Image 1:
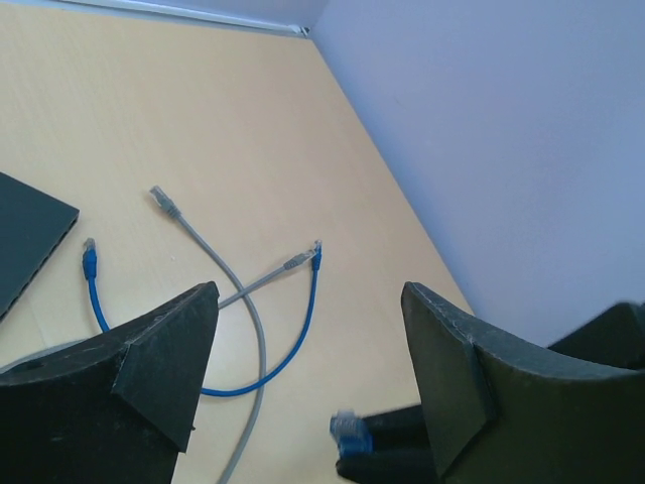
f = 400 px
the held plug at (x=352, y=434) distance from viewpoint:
0.152 metres
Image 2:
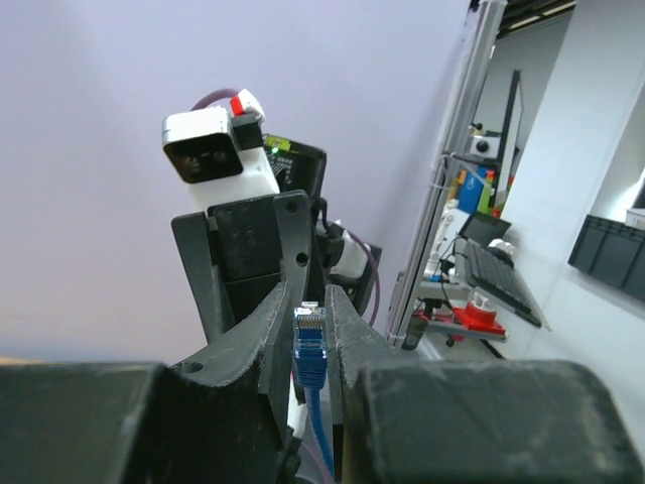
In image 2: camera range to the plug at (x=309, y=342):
0.145 metres
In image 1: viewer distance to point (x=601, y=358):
0.124 metres
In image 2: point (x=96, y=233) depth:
0.754 metres
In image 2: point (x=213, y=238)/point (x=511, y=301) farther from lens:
point (x=511, y=301)
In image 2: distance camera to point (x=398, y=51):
0.721 metres
